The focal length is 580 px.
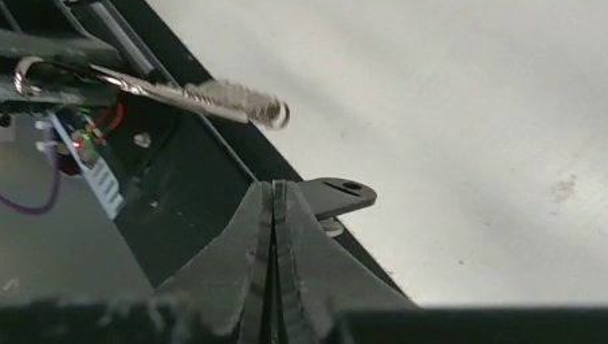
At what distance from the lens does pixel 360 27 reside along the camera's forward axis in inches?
16.17

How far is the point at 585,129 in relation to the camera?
336 millimetres

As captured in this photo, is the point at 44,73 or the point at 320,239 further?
the point at 44,73

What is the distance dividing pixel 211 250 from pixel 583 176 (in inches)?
11.58

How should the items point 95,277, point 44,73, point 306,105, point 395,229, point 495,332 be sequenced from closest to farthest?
1. point 495,332
2. point 44,73
3. point 395,229
4. point 306,105
5. point 95,277

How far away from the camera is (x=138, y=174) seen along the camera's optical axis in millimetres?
506

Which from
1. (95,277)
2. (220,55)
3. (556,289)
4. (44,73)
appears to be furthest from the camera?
(95,277)

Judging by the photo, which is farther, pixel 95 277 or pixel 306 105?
pixel 95 277

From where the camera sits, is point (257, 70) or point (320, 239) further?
point (257, 70)

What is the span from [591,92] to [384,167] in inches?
5.23

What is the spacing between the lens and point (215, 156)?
0.471 m

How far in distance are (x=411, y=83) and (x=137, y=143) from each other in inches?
9.93

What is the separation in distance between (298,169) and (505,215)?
5.79 inches

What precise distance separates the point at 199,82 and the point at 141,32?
0.313 ft

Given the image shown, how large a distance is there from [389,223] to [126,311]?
365 mm

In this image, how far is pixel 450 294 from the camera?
1.213 ft

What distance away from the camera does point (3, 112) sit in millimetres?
240

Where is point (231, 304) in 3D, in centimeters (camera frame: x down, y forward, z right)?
(1.7, 7.5, -0.9)

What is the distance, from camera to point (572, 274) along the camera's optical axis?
0.336 meters

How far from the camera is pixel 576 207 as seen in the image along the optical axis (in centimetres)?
33.7

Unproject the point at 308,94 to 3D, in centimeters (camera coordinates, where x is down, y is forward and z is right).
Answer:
(-5.8, 42.8, 0.2)

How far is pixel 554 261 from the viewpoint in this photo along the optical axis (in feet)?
1.119

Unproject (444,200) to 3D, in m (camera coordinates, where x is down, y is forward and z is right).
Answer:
(0.017, 0.374, 0.089)
